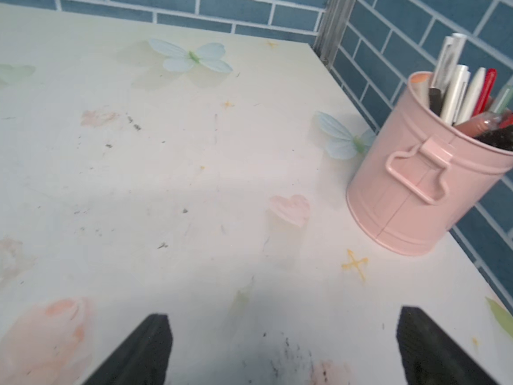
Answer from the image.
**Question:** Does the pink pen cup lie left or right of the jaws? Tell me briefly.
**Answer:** Right, as far as I can tell.

